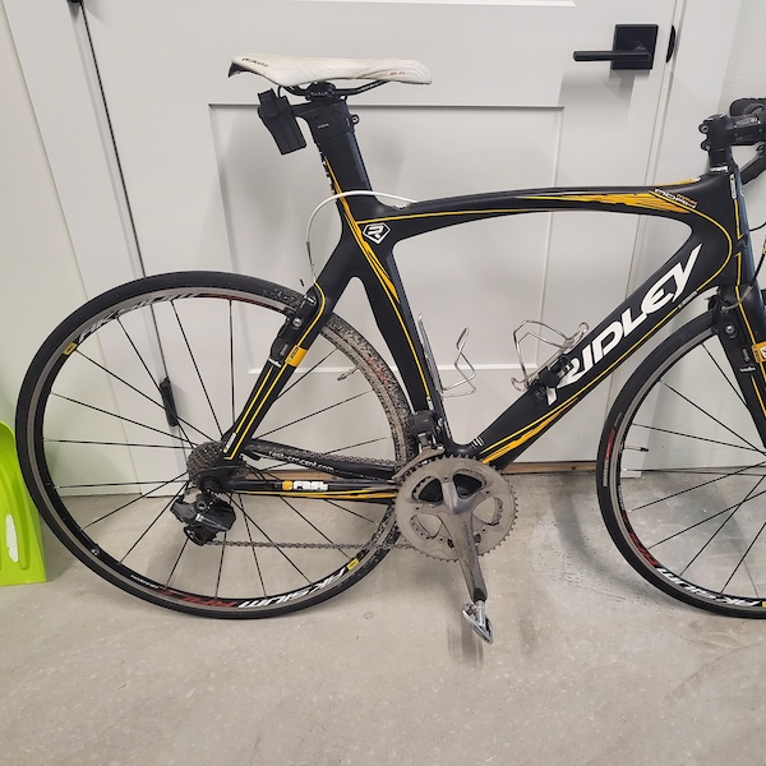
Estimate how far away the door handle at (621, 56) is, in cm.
125.0
